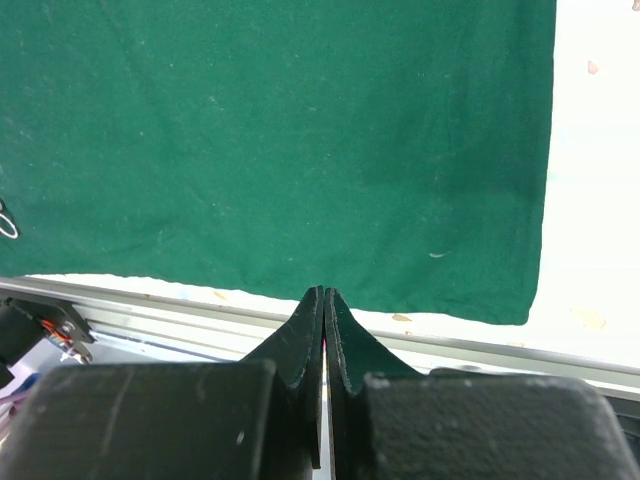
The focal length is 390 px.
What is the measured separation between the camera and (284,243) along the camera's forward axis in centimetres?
23.5

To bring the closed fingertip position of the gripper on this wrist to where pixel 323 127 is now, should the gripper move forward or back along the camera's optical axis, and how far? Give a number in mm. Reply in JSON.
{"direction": "forward", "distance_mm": 27}

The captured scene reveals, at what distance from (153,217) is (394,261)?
0.545 feet

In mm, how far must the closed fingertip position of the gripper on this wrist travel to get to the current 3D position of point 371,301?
85

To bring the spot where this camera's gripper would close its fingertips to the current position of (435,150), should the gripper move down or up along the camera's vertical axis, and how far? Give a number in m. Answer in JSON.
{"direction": "up", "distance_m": 0.057}

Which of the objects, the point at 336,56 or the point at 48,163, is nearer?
the point at 336,56

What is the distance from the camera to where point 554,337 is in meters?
0.209

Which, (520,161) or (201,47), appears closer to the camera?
(520,161)

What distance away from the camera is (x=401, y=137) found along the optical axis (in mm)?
165

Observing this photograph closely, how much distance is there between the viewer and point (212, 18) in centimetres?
16.3

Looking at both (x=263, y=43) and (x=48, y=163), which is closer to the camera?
(x=263, y=43)

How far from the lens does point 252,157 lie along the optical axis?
0.203 meters

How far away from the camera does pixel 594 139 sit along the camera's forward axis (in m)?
0.140

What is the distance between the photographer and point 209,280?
284mm

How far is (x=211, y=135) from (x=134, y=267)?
15.6 cm

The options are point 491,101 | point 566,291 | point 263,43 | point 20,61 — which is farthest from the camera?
point 20,61

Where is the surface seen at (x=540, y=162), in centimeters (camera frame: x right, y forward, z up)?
(8.0, 14.6, 3.1)

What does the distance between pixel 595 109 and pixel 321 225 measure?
130 mm

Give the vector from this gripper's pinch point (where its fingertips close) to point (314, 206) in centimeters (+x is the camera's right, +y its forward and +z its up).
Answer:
(-0.6, 5.9, 3.9)

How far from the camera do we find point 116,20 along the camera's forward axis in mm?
180

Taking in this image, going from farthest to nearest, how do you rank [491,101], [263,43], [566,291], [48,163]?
[48,163] > [566,291] > [263,43] > [491,101]

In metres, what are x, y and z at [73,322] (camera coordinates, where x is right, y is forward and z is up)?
(-0.299, 0.457, -0.089)

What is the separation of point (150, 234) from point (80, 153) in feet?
0.222

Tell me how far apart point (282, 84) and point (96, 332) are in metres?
0.431

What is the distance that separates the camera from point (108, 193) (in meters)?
0.269

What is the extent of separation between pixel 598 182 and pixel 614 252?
0.036m

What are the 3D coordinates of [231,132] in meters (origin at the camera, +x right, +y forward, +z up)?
(-0.049, 0.198, 0.057)
